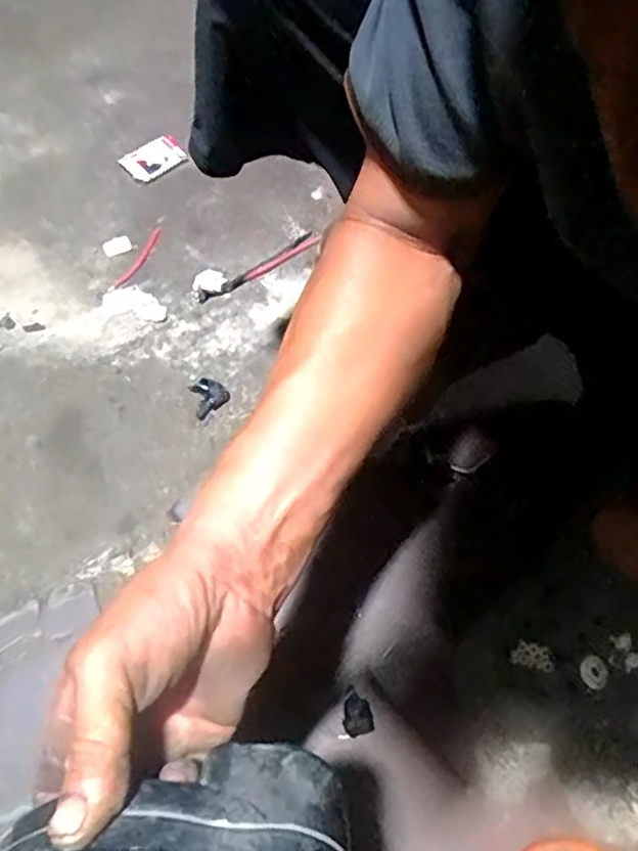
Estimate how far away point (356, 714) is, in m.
0.501
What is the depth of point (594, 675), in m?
0.464
